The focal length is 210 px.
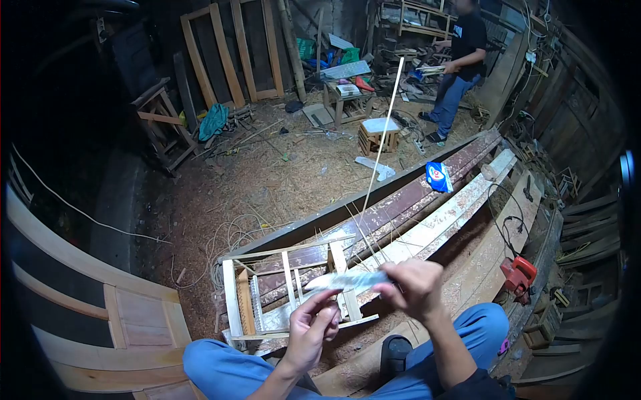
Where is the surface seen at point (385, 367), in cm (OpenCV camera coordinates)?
(20.9, 53.9, 48.2)

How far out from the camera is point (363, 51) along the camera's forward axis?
236.7cm

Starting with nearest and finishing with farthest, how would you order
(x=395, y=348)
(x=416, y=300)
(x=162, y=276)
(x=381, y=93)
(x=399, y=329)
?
(x=416, y=300) → (x=395, y=348) → (x=399, y=329) → (x=162, y=276) → (x=381, y=93)

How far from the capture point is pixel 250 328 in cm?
46.6

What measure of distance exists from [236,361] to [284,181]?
1382mm

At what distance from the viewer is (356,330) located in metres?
0.869

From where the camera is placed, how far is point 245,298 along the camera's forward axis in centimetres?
51.3

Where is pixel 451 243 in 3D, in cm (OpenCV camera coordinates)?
(79.9, 25.0, 106.2)

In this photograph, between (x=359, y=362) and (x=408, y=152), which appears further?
(x=408, y=152)

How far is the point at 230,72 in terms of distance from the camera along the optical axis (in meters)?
1.887

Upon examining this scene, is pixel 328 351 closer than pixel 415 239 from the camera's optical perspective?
No

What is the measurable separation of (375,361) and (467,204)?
784 millimetres

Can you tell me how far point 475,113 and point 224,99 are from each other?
3.269m

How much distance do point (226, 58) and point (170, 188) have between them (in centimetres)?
160.5

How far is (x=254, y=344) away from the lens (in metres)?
0.521

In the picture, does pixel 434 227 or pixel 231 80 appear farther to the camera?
pixel 231 80

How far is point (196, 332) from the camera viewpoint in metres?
0.945

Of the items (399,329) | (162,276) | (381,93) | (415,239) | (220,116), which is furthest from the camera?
(381,93)

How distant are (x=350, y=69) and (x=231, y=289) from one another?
2.643 meters

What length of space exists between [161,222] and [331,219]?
1.544 m

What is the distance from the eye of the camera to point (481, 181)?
0.859 m

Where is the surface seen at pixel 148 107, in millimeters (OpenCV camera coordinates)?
(-1648, -914, 1258)

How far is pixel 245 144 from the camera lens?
1840mm
